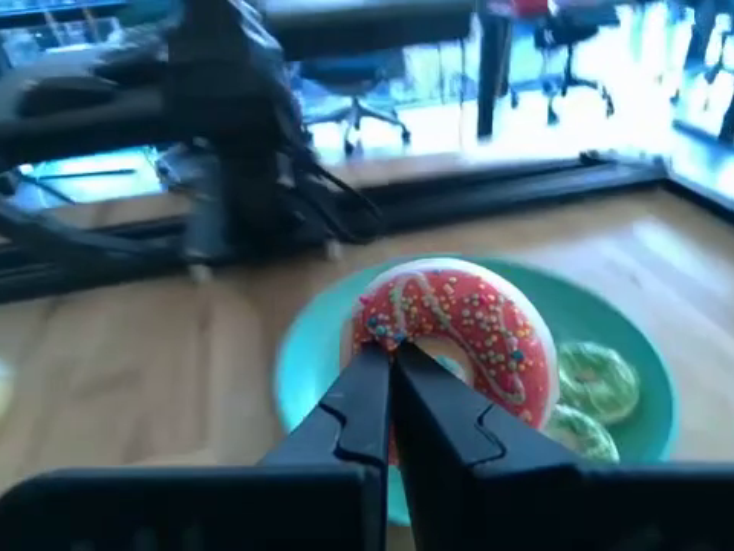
Is the spot at pixel [545, 253] further back in the scene than the tiny red-pink donut at [451, 332]?
A: No
B: Yes
Answer:
B: Yes
camera to the spot at pixel [170, 361] distance pls
A: 0.320 m
B: 0.223 m
Answer:
A: 0.320 m
Depth estimate for the spot at pixel [433, 159], please.
A: 0.333 m
B: 0.538 m
C: 0.870 m
D: 0.206 m
Answer:
B: 0.538 m
Assess if the spot at pixel [393, 101] is at a larger distance from the camera than the spot at pixel [526, 397].
A: No
B: Yes
Answer:
B: Yes
camera distance: the spot at pixel [479, 84] less than the spot at pixel [142, 387]?
A: Yes
B: No
Answer:
B: No
How far apart are the spot at pixel [142, 387] and the spot at pixel [433, 159] in real space, point to point?
A: 0.369 m
B: 0.592 m
Answer:
A: 0.369 m
How far is the spot at pixel [393, 101] to the spot at pixel [479, 84]?
A: 0.555 m
B: 0.992 m
Answer:
B: 0.992 m
